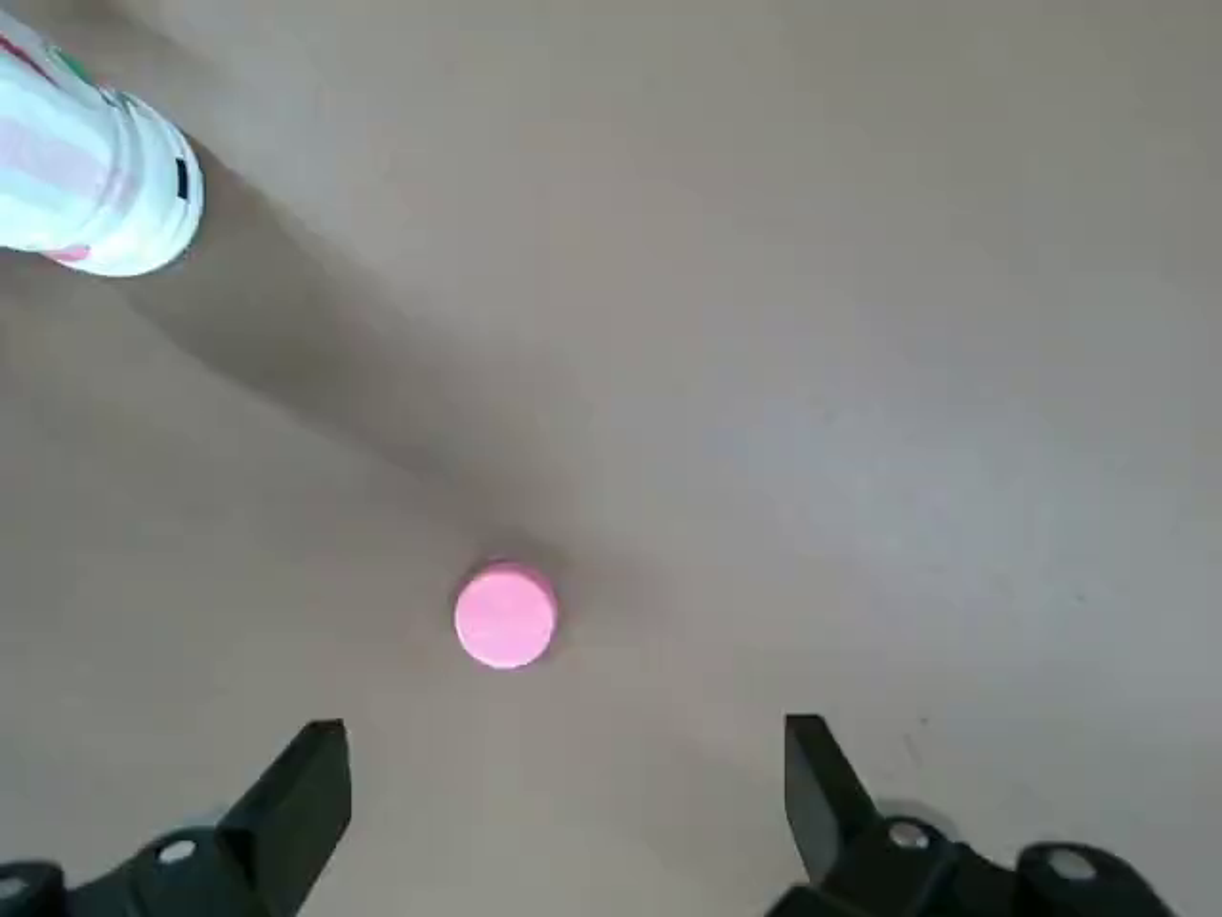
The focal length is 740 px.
Jaw opening for the pink cap near [506, 618]? Report lengths in cm.
Answer: approx. 4.0 cm
